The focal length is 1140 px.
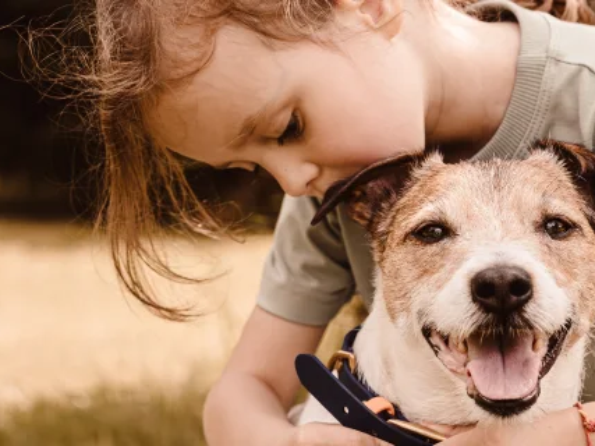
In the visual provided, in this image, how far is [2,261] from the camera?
10384mm

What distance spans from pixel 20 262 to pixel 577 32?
8124mm

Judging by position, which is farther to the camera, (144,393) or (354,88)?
(144,393)

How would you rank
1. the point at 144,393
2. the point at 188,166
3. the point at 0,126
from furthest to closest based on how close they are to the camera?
1. the point at 0,126
2. the point at 144,393
3. the point at 188,166

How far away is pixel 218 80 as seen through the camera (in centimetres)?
256

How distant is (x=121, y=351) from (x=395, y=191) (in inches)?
156

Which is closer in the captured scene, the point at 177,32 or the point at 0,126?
the point at 177,32

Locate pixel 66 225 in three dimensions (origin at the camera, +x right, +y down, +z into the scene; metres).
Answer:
(-2.59, 0.02, 12.77)

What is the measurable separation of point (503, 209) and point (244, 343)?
41.2 inches

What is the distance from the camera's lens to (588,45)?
9.32ft

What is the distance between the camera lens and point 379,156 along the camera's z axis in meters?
2.68

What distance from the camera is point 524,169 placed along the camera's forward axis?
8.53ft

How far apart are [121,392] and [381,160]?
8.54 ft

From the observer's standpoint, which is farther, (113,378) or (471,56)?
(113,378)

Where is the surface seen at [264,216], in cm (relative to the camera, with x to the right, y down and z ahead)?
(-12, -2, 406)

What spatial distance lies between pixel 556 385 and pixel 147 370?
318 centimetres

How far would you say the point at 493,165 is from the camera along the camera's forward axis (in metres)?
2.62

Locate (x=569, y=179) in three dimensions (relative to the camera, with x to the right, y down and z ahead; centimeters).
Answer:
(63, -10, 262)

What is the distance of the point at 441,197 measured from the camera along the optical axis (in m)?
2.57

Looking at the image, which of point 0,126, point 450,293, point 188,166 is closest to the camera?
point 450,293

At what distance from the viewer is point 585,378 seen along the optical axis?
2.95 m

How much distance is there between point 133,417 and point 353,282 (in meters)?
1.49

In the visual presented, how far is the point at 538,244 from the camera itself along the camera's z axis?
2.42 m
